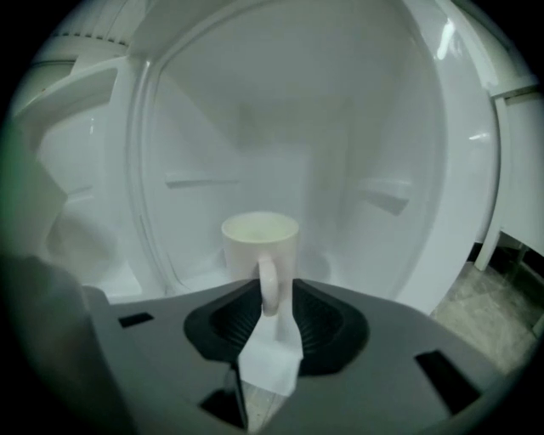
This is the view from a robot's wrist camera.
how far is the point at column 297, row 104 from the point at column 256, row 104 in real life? 7.3 centimetres.
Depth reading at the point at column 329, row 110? 15.0 centimetres.
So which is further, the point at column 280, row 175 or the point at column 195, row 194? The point at column 280, row 175.
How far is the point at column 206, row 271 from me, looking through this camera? 18.4 centimetres.
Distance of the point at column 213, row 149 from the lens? 17.4 centimetres.
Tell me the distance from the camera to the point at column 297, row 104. 16.2 centimetres.
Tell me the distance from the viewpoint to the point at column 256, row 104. 18.1 centimetres.
